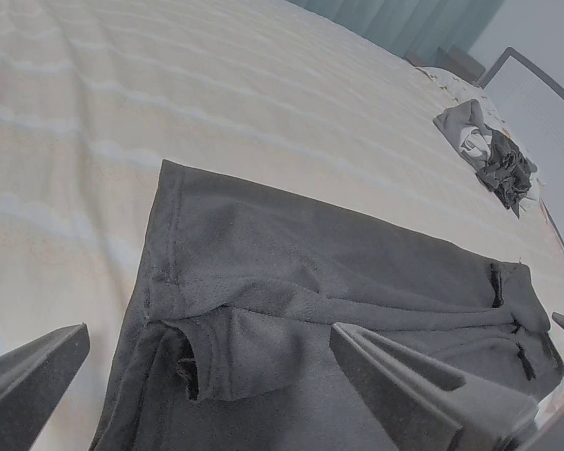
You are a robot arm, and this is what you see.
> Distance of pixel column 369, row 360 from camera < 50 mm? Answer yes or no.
no
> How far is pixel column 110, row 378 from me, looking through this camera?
Roughly 3.8 in.
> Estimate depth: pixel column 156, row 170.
The camera is 6.8 in from pixel column 156, row 170.
